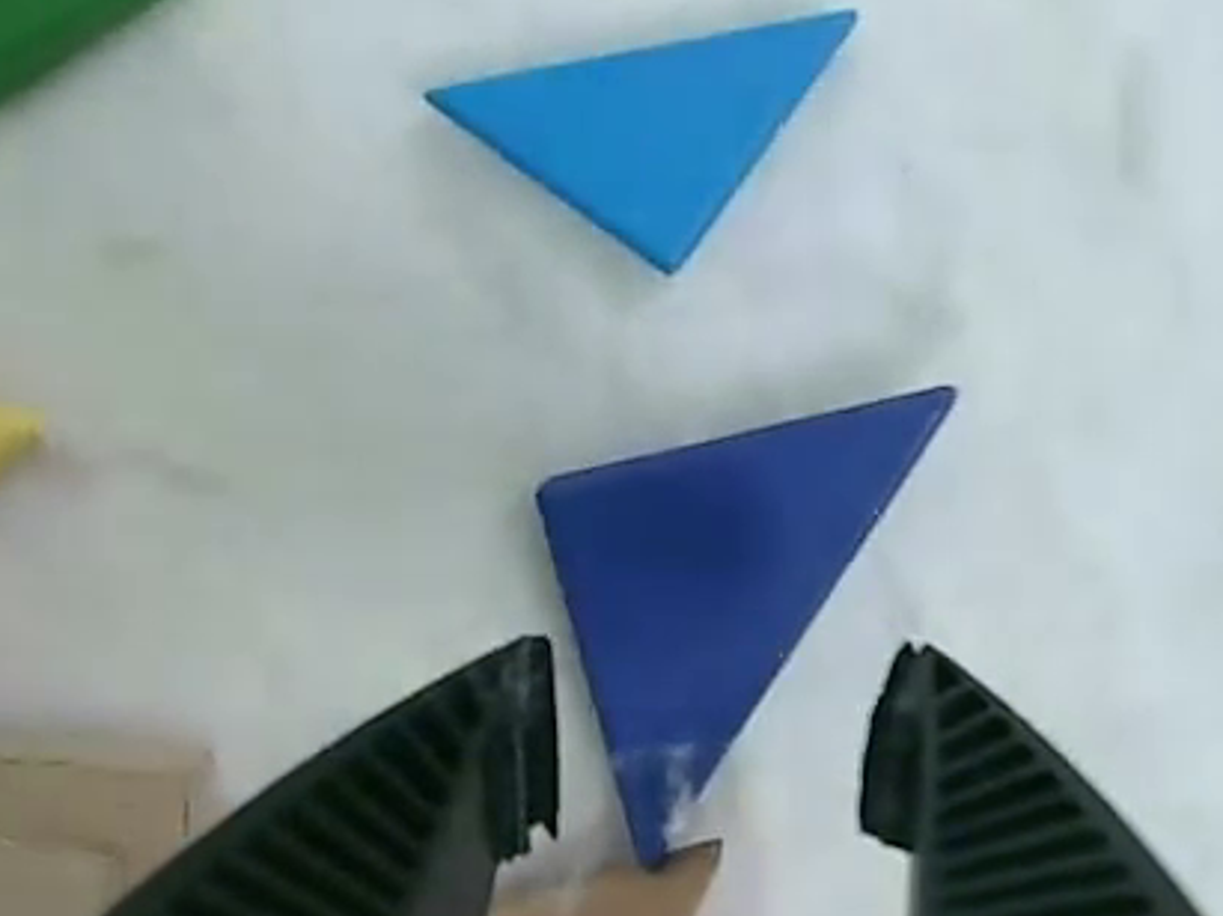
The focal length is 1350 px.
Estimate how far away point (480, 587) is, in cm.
18.0
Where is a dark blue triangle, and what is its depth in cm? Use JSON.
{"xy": [730, 542], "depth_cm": 17.1}
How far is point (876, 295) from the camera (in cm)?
16.4
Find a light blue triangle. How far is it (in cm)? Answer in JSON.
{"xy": [653, 129], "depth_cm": 16.2}
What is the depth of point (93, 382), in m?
0.18
